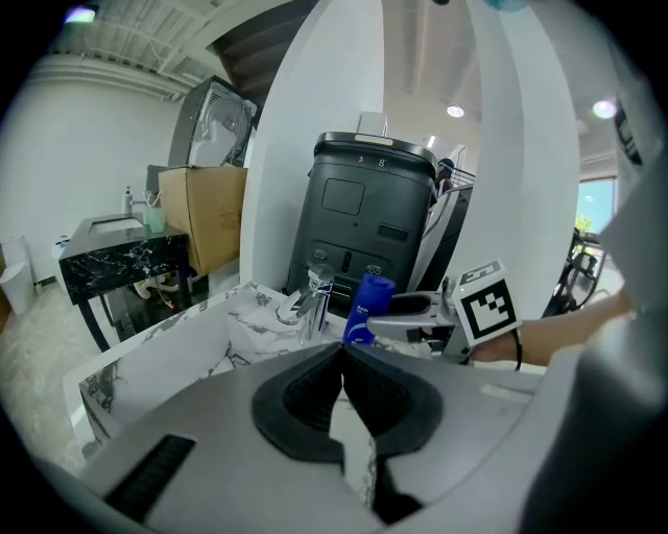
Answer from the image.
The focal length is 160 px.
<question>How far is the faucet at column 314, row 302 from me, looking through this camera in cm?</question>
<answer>25 centimetres</answer>
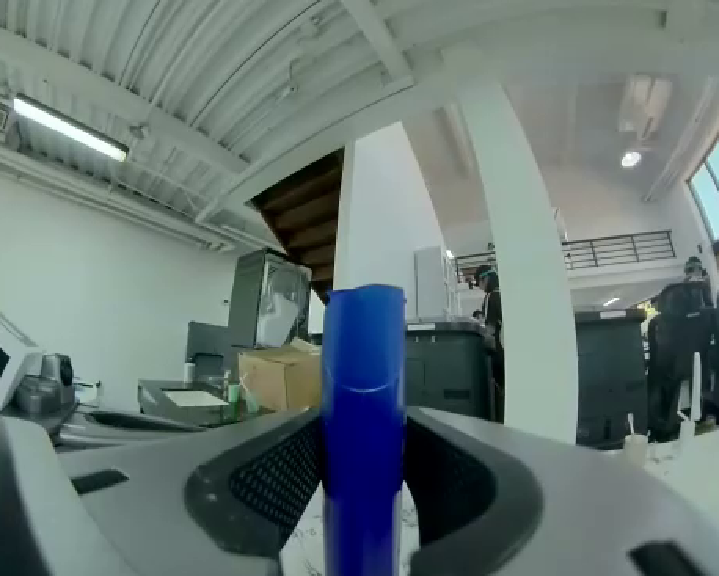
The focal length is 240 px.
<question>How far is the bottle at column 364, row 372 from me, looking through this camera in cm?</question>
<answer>8 centimetres</answer>
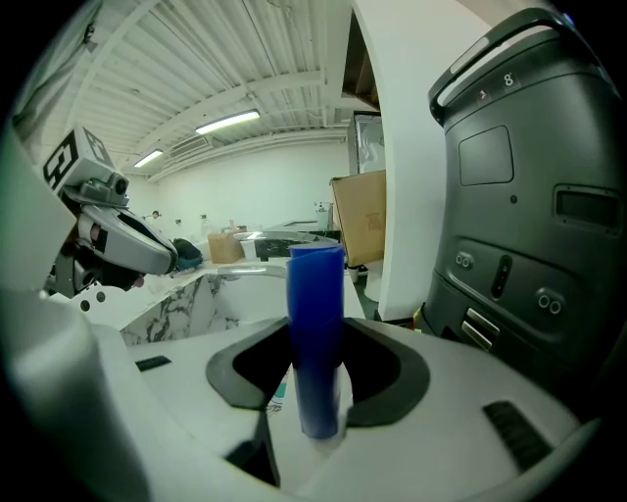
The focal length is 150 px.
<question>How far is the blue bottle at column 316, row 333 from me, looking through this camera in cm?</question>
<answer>7 centimetres</answer>
